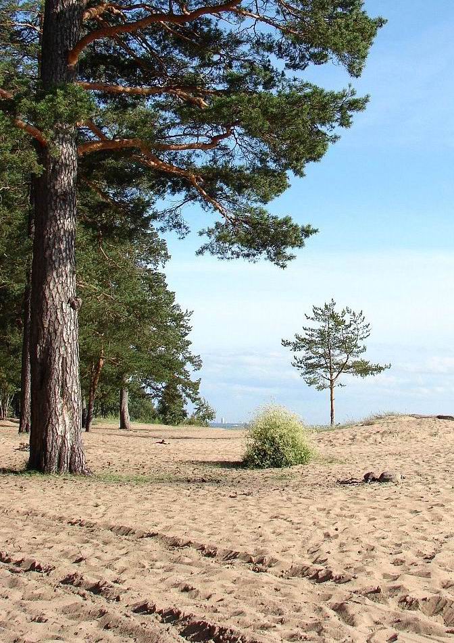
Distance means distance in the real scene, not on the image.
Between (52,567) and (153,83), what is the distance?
9.89m

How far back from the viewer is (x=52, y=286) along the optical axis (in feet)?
34.9

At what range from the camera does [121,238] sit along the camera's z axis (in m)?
13.8

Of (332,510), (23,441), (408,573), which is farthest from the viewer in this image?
(23,441)

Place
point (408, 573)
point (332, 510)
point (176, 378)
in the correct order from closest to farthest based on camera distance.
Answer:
point (408, 573) < point (332, 510) < point (176, 378)

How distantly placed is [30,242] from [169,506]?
13614 mm

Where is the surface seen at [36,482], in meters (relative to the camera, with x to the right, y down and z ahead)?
(-2.97, 2.51, 9.74)

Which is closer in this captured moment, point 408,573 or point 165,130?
point 408,573

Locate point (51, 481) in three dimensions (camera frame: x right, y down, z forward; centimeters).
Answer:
(-277, 253, 984)

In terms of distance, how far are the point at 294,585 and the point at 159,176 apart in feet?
32.6

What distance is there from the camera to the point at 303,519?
22.3 feet

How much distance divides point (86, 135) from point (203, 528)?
8892 millimetres

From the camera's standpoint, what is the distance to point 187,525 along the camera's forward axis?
652cm

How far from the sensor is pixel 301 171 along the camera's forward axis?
11.6 m

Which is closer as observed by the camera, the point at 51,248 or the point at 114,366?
the point at 51,248

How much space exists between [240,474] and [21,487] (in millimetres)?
4154

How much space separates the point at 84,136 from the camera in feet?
41.1

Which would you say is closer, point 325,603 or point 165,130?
point 325,603

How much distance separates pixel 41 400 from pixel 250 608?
7.29 metres

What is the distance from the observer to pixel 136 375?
27.0m

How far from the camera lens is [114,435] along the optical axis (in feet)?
72.9

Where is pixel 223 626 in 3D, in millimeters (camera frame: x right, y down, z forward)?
(-18, 1843, 3775)

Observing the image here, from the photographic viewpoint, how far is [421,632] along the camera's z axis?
377 cm
